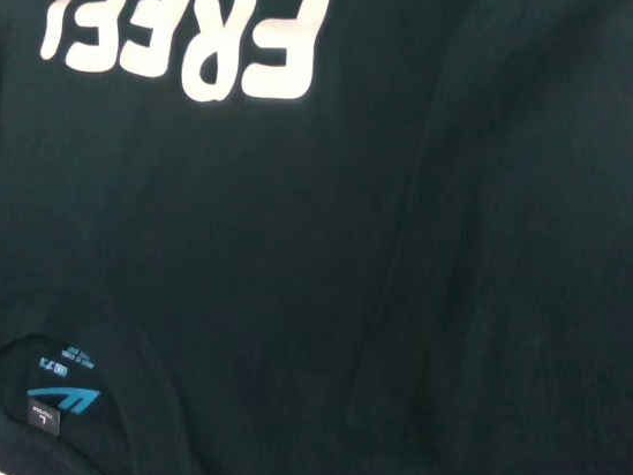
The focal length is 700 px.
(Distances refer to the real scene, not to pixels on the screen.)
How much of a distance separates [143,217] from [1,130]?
120mm

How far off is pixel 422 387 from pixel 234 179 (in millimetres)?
114

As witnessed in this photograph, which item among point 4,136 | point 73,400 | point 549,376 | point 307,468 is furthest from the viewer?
point 4,136

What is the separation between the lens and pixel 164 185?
0.986ft

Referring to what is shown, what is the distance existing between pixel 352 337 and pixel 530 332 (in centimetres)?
6.0

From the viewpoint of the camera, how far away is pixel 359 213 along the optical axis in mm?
248

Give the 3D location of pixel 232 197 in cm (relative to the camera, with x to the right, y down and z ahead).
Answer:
(-3.4, -1.6, 28.0)

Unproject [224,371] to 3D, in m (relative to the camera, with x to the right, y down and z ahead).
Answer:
(-0.035, 0.051, 0.265)

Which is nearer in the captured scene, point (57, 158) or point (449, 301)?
point (449, 301)

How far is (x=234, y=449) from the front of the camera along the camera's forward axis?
255 millimetres

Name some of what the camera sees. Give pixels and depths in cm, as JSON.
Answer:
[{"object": "label", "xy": [44, 415], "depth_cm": 30.8}, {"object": "shirt", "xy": [404, 253], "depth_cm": 23.6}]

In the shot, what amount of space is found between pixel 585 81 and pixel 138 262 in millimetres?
188

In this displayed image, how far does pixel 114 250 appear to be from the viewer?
308 mm

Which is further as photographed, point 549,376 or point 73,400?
point 73,400

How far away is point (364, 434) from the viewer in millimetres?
230

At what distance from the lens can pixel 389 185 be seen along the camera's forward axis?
0.800ft

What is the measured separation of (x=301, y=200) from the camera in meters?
0.262

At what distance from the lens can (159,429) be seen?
274mm
